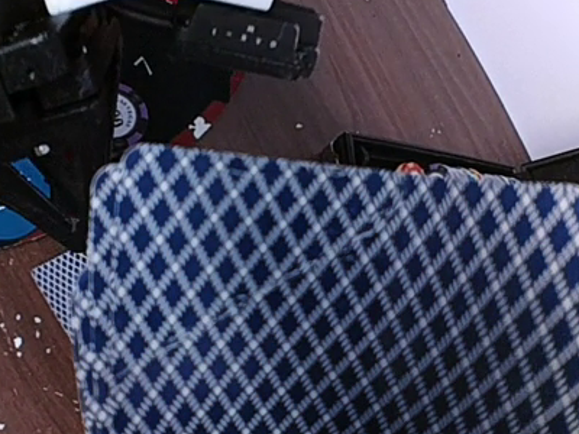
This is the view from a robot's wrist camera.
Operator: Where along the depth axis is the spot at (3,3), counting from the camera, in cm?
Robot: 12.3
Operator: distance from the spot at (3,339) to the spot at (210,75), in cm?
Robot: 20.6
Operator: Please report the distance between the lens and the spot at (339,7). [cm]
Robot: 40.5
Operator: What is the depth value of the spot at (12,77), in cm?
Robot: 11.5
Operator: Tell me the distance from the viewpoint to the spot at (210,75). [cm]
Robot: 31.3
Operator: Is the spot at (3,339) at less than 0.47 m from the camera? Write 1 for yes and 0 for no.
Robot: 1
